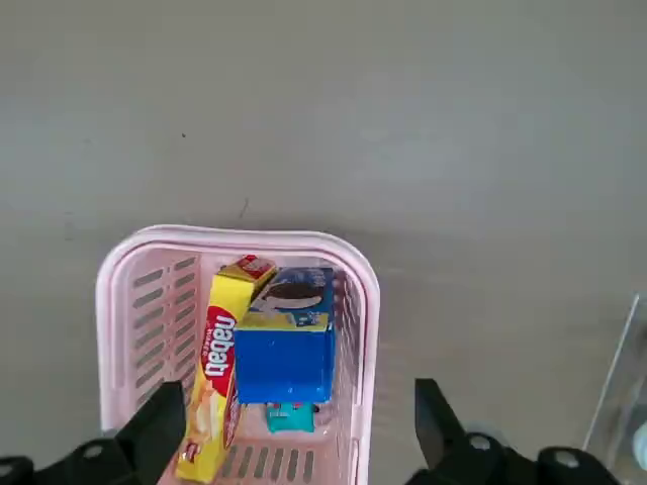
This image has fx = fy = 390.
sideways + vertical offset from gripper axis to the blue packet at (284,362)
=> left 1.8cm and down 3.2cm
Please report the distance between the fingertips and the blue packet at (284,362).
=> 9.9cm
